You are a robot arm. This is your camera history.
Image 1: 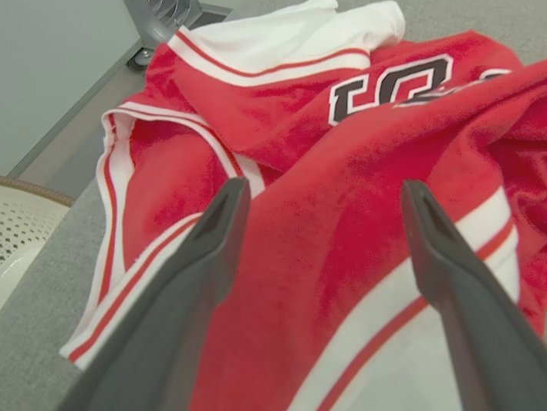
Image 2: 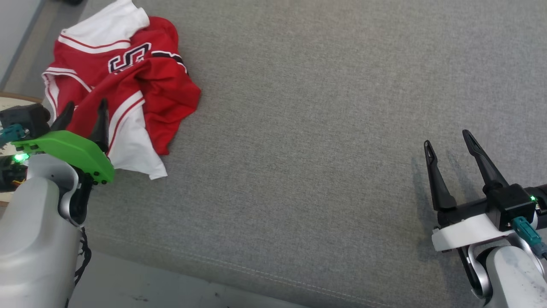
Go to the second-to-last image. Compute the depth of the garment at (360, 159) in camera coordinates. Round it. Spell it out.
eleven centimetres

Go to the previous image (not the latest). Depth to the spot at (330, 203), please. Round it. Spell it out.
eleven centimetres

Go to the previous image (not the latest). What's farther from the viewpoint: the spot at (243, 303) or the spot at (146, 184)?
the spot at (146, 184)

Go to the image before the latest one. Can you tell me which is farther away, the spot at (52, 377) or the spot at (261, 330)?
the spot at (52, 377)

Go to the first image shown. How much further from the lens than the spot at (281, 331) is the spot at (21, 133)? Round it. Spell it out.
forty-seven centimetres

